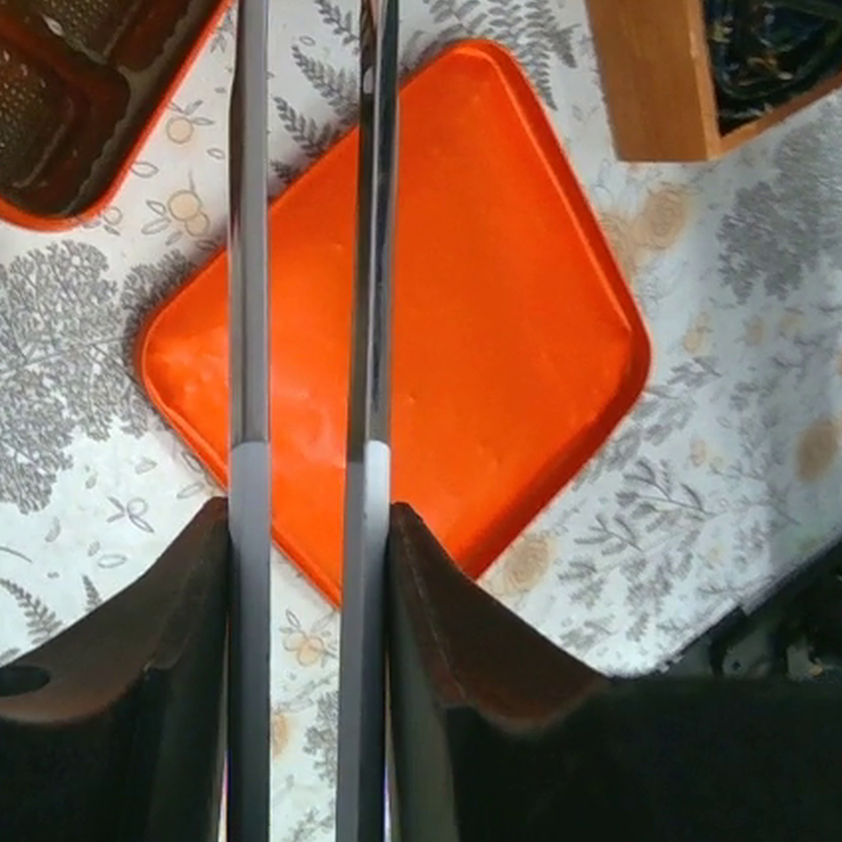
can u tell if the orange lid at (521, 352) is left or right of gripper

right

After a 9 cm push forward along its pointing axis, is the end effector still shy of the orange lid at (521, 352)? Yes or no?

yes

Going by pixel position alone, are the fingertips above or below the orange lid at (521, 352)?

below

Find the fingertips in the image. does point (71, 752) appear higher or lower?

lower

